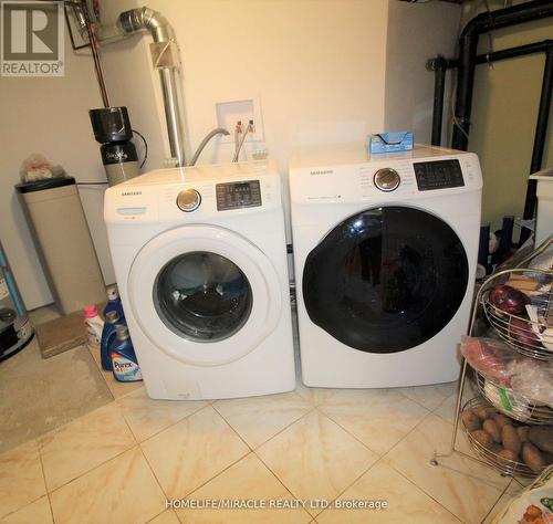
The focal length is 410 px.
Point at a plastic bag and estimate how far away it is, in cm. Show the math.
Location: (489, 357)
Opposite edges: (461, 338), (511, 373)
Apparent size = √((511 - 461)² + (373 - 338)²) = 61 px
True size ≈ 19.7 cm
Depth = focal length · true size / apparent size = 410 · 19.7 / 61 = 132.4 cm
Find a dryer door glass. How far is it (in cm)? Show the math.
Location: (386, 280)
Opposite edges: (306, 304), (466, 255)
Apparent size = √((466 - 306)² + (304 - 255)²) = 167 px
True size ≈ 61.7 cm
Depth = focal length · true size / apparent size = 410 · 61.7 / 167 = 151.5 cm
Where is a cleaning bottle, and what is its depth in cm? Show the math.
Location: (108, 338)
Opposite edges: (104, 369), (113, 311)
Apparent size = √((113 - 104)² + (369 - 311)²) = 59 px
True size ≈ 27.6 cm
Depth = focal length · true size / apparent size = 410 · 27.6 / 59 = 191.8 cm
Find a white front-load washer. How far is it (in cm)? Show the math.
Location: (383, 262)
Opposite edges: (376, 386), (389, 154)
Apparent size = √((389 - 376)² + (386 - 154)²) = 232 px
True size ≈ 84.8 cm
Depth = focal length · true size / apparent size = 410 · 84.8 / 232 = 149.9 cm
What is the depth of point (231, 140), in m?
2.149
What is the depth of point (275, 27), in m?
1.952
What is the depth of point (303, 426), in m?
1.636
